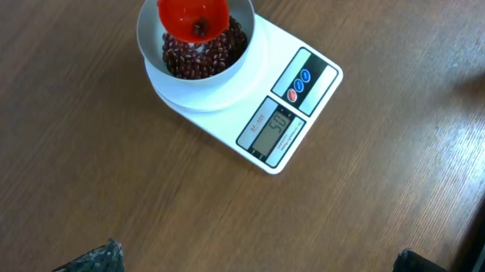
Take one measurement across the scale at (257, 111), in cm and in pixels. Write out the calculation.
Real size ≈ 15.3 cm
Edges: (204, 130), (273, 25)
Apparent size = sqrt((273 - 204)^2 + (130 - 25)^2) = 126 px
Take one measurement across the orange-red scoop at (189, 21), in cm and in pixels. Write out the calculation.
Real size ≈ 6.1 cm
Edges: (161, 21), (228, 21)
Apparent size = 228 - 161 = 67 px
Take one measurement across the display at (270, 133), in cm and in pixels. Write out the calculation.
Real size ≈ 5.1 cm
Edges: (259, 151), (284, 115)
Apparent size = sqrt((284 - 259)^2 + (151 - 115)^2) = 44 px
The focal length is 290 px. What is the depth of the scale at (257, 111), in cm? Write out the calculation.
Distance = focal length * real size / apparent size = 290 * 15.3 / 126 = 35.2 cm
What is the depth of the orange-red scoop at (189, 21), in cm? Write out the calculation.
Distance = focal length * real size / apparent size = 290 * 6.1 / 67 = 26.4 cm
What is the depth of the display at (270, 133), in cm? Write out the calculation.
Distance = focal length * real size / apparent size = 290 * 5.1 / 44 = 33.6 cm
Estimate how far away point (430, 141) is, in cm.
34.5
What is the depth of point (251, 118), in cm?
33.6
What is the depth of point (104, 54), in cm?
38.4
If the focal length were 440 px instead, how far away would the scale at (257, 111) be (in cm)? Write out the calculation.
Distance = focal length * real size / apparent size = 440 * 15.3 / 126 = 53.4 cm
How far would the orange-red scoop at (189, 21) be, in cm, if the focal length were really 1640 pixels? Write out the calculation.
Distance = focal length * real size / apparent size = 1640 * 6.1 / 67 = 149.3 cm
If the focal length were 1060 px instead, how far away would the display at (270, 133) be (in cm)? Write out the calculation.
Distance = focal length * real size / apparent size = 1060 * 5.1 / 44 = 122.9 cm
